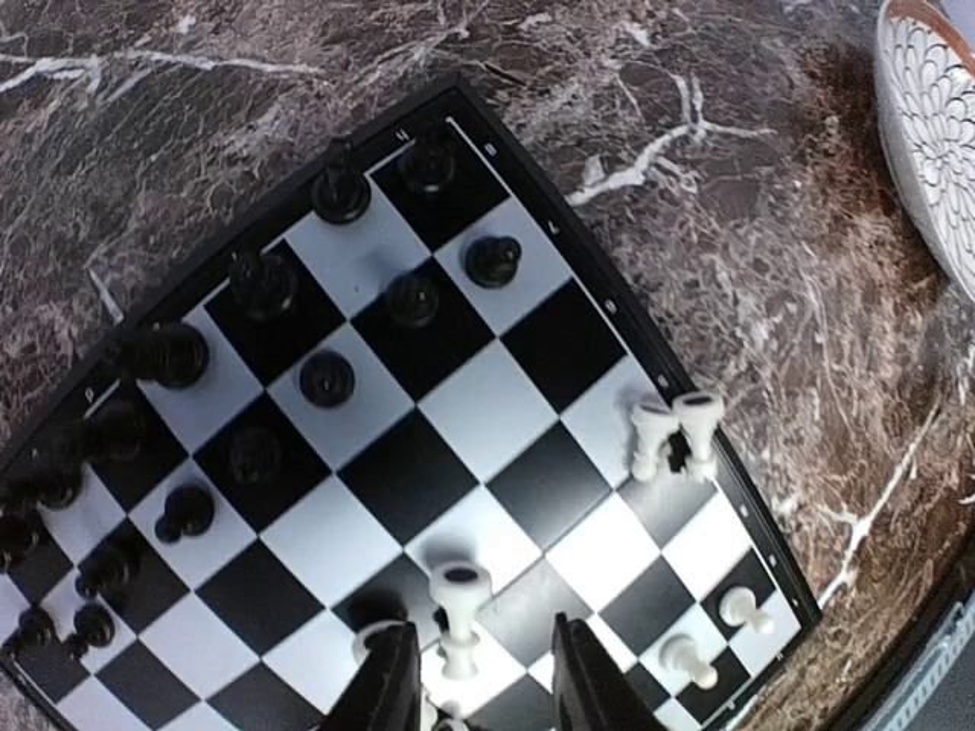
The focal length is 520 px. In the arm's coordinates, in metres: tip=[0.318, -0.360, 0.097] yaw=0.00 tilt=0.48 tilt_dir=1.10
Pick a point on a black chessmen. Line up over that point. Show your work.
Black chessmen: at (188, 517)
Spot straight below the gripper: (437, 546)
Gap right in the image ≈ -0.074 m
Gap up in the image ≈ 0.012 m
Image right, in the arm's axes = (cos(yaw), sin(yaw)) = (cos(0.00), sin(0.00)) = (1.000, 0.000)
Image up, in the arm's axes = (-sin(yaw), cos(yaw)) = (0.000, 1.000)
Move = gap right · image right + gap up · image up = -0.074 · (1.000, 0.000) + 0.012 · (0.000, 1.000) = (-0.074, 0.012) m
New position = tip + move = (0.318, -0.360) + (-0.074, 0.012) = (0.244, -0.348) m
Distance to move = √((-0.074)² + 0.012²) = 0.075 m
Lined up already (within 0.02 m)? 0.075 ≥ 0.02, so no
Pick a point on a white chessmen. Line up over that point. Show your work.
White chessmen: at (739, 609)
Spot straight below the gripper: (437, 546)
Gap right in the image ≈ 0.114 m
Gap up in the image ≈ -0.041 m
Image right, in the arm's axes = (cos(yaw), sin(yaw)) = (cos(0.00), sin(0.00)) = (1.000, 0.000)
Image up, in the arm's axes = (-sin(yaw), cos(yaw)) = (0.000, 1.000)
Move = gap right · image right + gap up · image up = 0.114 · (1.000, 0.000) + (-0.041) · (0.000, 1.000) = (0.114, -0.041) m
New position = tip + move = (0.318, -0.360) + (0.114, -0.041) = (0.432, -0.401) m
Distance to move = √(0.114² + (-0.041)²) = 0.121 m
Lined up already (within 0.02 m)? 0.121 ≥ 0.02, so no
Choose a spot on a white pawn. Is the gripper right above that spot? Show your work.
White pawn: at (678, 654)
Spot straight below the gripper: (437, 546)
Gap right in the image ≈ 0.089 m
Gap up in the image ≈ -0.055 m
Image right, in the arm's axes = (cos(yaw), sin(yaw)) = (cos(0.00), sin(0.00)) = (1.000, 0.000)
Image up, in the arm's axes = (-sin(yaw), cos(yaw)) = (0.000, 1.000)
Move = gap right · image right + gap up · image up = 0.089 · (1.000, 0.000) + (-0.055) · (0.000, 1.000) = (0.089, -0.055) m
New position = tip + move = (0.318, -0.360) + (0.089, -0.055) = (0.407, -0.415) m
Distance to move = √(0.089² + (-0.055)²) = 0.105 m
Lined up (within 0.02 m)? 0.105 ≥ 0.02, so no
